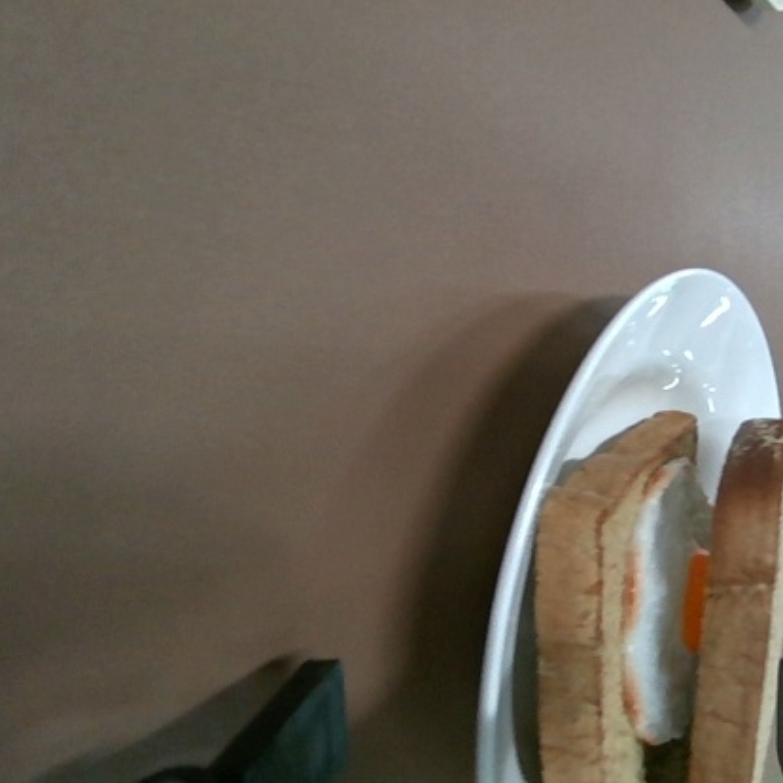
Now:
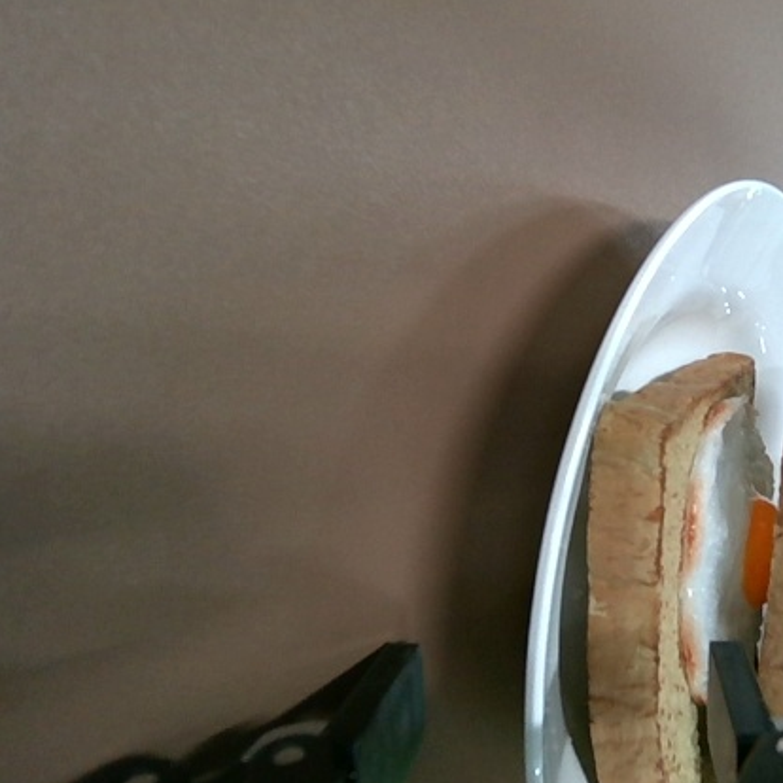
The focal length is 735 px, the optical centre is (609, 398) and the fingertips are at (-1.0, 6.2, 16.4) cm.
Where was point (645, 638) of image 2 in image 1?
[589, 695]
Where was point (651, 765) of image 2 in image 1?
out of view
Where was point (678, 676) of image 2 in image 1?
[621, 722]
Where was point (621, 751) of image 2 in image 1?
out of view
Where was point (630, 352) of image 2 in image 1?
[580, 423]
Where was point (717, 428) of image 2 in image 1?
[655, 496]
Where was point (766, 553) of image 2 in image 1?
[700, 610]
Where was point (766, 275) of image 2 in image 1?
[707, 340]
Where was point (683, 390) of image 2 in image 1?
[623, 464]
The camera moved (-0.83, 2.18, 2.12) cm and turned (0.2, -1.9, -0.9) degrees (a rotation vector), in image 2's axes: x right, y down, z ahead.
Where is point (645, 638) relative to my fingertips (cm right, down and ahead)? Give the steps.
Match in image 1: (589, 695)
Lens distortion: small
Corrected for the turn = (589, 695) rotated by (-0.2, 1.9, 0.9) degrees = (609, 698)
Disparity in y = 698 - 638 = 60 px
Pixels from centre = 698 - 398 = 300 px
Depth = (focal length · move down - pixels from centre · move ahead) / disparity = (735 · 2.18 - 300 · 2.12) / 60 = (1602.3 - 636) / 60 = 966.3 / 60 = 16.1 cm
Right of the camera = (x - centre x) · depth / focal length = (645 - 609) · 16.1 / 735 = 0.8 cm
Down from the camera = (y - centre y) · depth / focal length = (638 - 398) · 16.1 / 735 = 5.3 cm
Offset = (right, down, depth) - fingertips = (0.8, 5.3, 16.1) - (-1.0, 6.2, 16.4) = (1.8, -0.9, -0.3) cm
Is that point where the fingertips would close? yes
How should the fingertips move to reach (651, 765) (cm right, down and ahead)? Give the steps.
Match in image 1: out of view, so can't triangulate
Depth ≈ 16.3 cm
Right of the camera = (x - centre x) · depth / focal length = (651 - 609) · 16.3 / 735 = 0.9 cm
Down from the camera = (y - centre y) · depth / focal length = (765 - 398) · 16.3 / 735 = 8.1 cm
Offset = (right, down, depth) - fingertips = (0.9, 8.1, 16.3) - (-1.0, 6.2, 16.4) = (1.9, 1.9, -0.1) cm
Is that point where the fingertips would close? no
